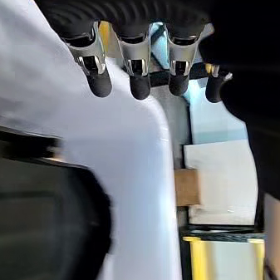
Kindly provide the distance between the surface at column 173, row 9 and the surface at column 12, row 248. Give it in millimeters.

153 millimetres

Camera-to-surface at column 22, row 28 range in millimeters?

163 millimetres

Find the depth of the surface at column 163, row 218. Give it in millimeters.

295 millimetres

